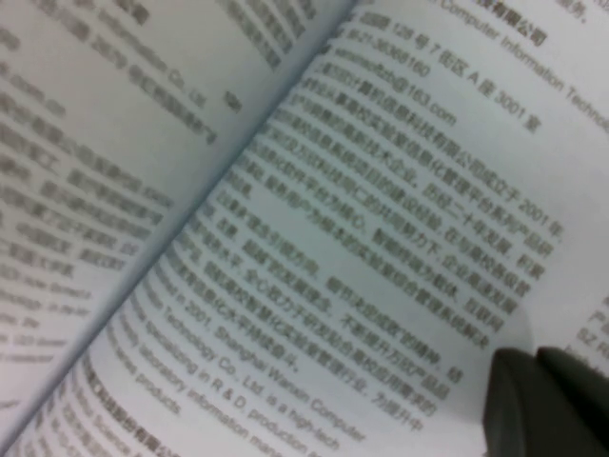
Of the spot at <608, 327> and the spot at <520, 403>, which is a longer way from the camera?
The spot at <608, 327>
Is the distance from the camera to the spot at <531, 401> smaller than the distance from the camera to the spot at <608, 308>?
Yep
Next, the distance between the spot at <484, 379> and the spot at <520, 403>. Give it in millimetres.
27 mm
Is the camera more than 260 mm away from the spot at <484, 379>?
Nope
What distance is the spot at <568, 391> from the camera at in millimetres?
98 mm
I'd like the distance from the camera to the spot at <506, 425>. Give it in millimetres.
103 mm
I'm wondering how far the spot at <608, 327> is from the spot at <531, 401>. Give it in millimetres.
35 mm
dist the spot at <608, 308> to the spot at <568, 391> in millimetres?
29 mm
